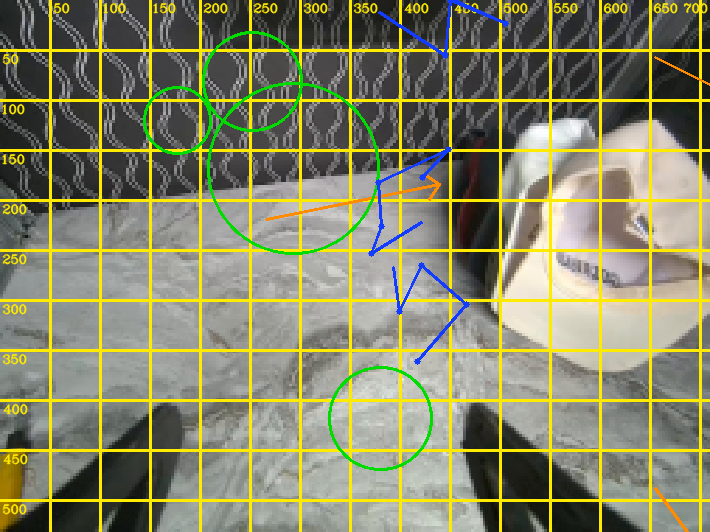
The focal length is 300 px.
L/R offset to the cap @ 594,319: 317 mm right
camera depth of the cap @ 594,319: 346 mm
